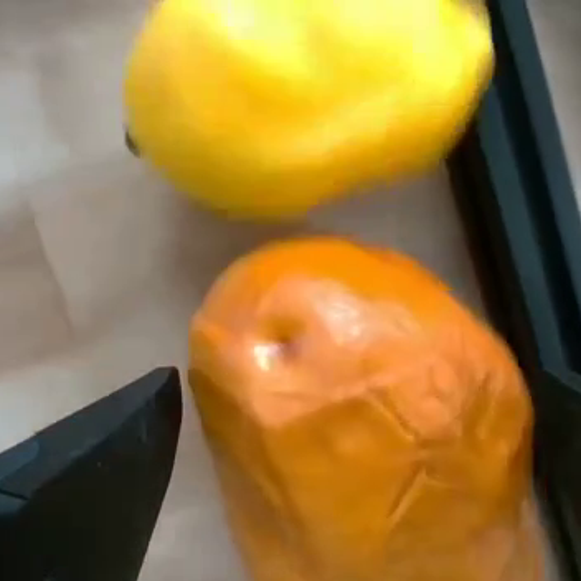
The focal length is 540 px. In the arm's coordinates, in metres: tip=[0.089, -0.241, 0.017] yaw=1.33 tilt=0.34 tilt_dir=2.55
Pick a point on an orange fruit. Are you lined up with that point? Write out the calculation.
Orange fruit: at (360, 420)
Going straight down, the gripper lands at: (370, 390)
Gap right in the image ≈ -0.007 m
Gap up in the image ≈ 0.000 m
Image right, in the arm's axes = (cos(yaw), sin(yaw)) = (cos(1.33), sin(1.33)) = (0.238, 0.971)
Image up, in the arm's axes = (-sin(yaw), cos(yaw)) = (-0.971, 0.238)
Move = gap right × image right + gap up × image up = -0.007 × (0.238, 0.971) + 0.000 × (-0.971, 0.238) = (-0.002, -0.007) m
New position = tip + move = (0.089, -0.241) + (-0.002, -0.007) = (0.087, -0.248) m
Distance to move = √((-0.002)² + (-0.007)²) = 0.007 m
Lined up (within 0.02 m)? 0.007 < 0.02, so yes
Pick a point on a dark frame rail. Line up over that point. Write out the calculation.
Dark frame rail: at (555, 248)
Going straight down, the gripper lands at: (370, 390)
Gap right in the image ≈ 0.050 m
Gap up in the image ≈ 0.030 m
Image right, in the arm's axes = (cos(yaw), sin(yaw)) = (cos(1.33), sin(1.33)) = (0.238, 0.971)
Image up, in the arm's axes = (-sin(yaw), cos(yaw)) = (-0.971, 0.238)
Move = gap right × image right + gap up × image up = 0.050 × (0.238, 0.971) + 0.030 × (-0.971, 0.238) = (-0.017, 0.056) m
New position = tip + move = (0.089, -0.241) + (-0.017, 0.056) = (0.072, -0.185) m
Distance to move = √((-0.017)² + 0.056²) = 0.059 m
Lined up before the move (within 0.02 m)? 0.059 ≥ 0.02, so no
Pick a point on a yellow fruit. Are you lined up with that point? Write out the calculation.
Yellow fruit: at (304, 99)
Going straight down, the gripper lands at: (370, 390)
Gap right in the image ≈ -0.015 m
Gap up in the image ≈ 0.053 m
Image right, in the arm's axes = (cos(yaw), sin(yaw)) = (cos(1.33), sin(1.33)) = (0.238, 0.971)
Image up, in the arm's axes = (-sin(yaw), cos(yaw)) = (-0.971, 0.238)
Move = gap right × image right + gap up × image up = -0.015 × (0.238, 0.971) + 0.053 × (-0.971, 0.238) = (-0.055, -0.002) m
New position = tip + move = (0.089, -0.241) + (-0.055, -0.002) = (0.034, -0.243) m
Distance to move = √((-0.055)² + (-0.002)²) = 0.055 m
Lined up (within 0.02 m)? 0.055 ≥ 0.02, so no
